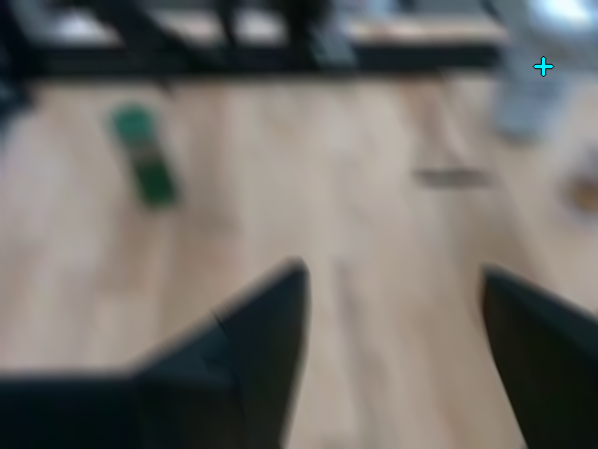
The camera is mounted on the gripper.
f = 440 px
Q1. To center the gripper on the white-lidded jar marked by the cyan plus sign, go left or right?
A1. Right

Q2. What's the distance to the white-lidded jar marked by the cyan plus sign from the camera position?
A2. 32 cm

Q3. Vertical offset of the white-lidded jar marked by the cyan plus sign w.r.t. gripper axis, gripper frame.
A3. Up 4 cm

